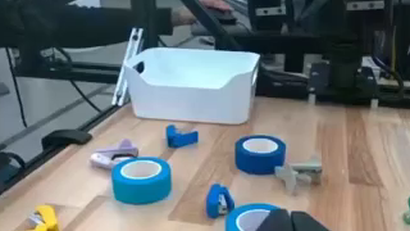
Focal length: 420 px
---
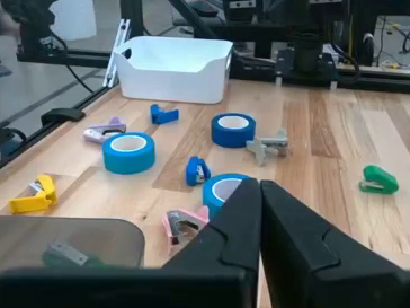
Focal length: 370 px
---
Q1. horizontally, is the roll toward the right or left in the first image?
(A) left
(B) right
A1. A

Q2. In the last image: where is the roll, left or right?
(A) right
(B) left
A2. B

